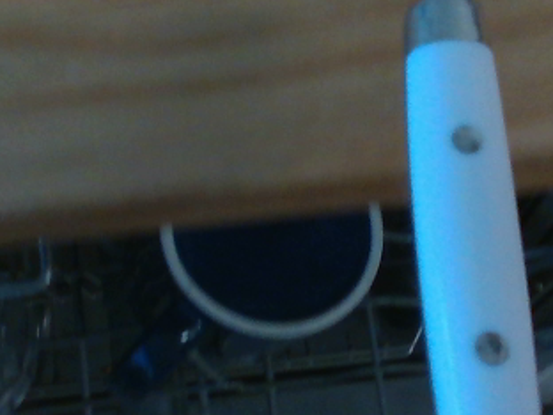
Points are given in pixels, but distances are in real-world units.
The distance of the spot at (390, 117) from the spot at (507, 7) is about 0.03 metres.
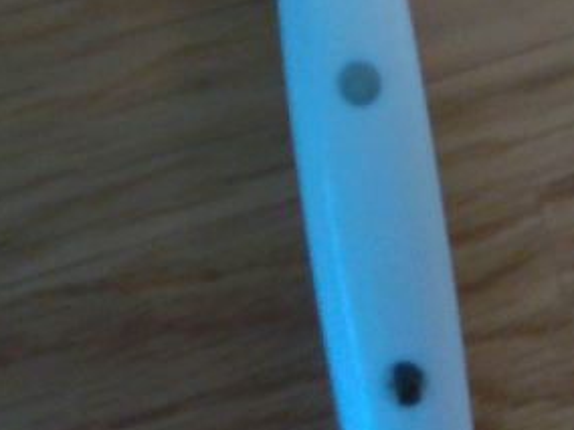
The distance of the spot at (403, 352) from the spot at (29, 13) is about 0.06 metres.
